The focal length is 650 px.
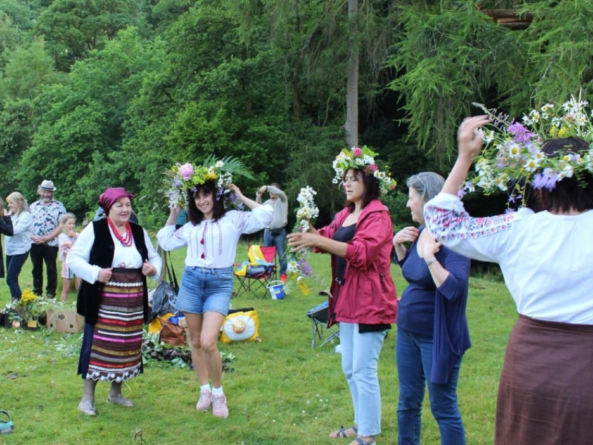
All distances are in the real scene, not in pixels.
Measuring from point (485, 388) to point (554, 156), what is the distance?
385cm

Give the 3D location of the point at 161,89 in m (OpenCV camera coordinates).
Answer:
(-5.59, -5.49, 27.07)

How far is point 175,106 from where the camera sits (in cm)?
2666

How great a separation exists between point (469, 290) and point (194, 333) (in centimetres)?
744

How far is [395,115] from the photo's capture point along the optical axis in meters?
26.7

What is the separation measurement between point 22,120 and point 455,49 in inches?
1258

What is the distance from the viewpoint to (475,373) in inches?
251

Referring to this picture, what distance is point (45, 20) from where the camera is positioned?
45.8 metres

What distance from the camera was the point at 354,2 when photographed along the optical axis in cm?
2129

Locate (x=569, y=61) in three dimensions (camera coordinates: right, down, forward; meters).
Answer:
(4.40, -2.60, 10.52)

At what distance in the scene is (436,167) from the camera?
23492 mm

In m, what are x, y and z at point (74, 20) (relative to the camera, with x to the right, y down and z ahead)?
(-15.43, -14.02, 45.54)

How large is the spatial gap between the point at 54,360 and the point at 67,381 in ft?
2.84

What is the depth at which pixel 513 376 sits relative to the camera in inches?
98.2

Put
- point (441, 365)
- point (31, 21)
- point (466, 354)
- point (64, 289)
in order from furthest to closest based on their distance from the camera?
point (31, 21)
point (64, 289)
point (466, 354)
point (441, 365)

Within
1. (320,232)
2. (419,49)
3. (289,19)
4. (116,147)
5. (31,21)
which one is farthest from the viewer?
(31,21)

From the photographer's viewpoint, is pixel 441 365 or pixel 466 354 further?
pixel 466 354

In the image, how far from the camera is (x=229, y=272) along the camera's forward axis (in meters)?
5.18

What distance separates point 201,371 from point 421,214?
98.3 inches

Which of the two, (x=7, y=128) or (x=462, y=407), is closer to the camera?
(x=462, y=407)

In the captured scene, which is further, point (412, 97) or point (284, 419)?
point (412, 97)

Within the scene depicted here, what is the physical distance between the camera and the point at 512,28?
14.2m

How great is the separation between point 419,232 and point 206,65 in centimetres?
2283
